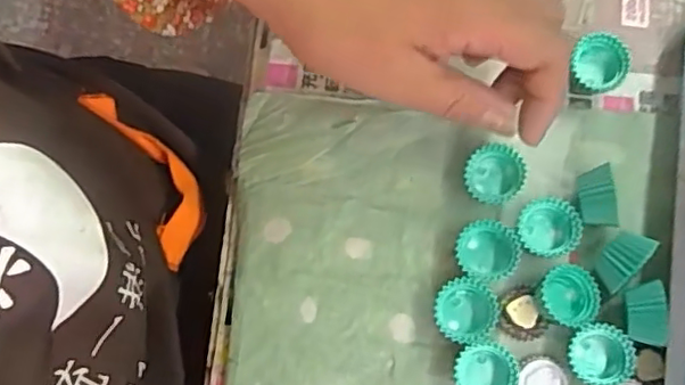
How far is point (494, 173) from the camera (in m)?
0.35
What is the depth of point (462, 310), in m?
0.34
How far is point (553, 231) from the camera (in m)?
0.35
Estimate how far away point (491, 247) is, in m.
0.34
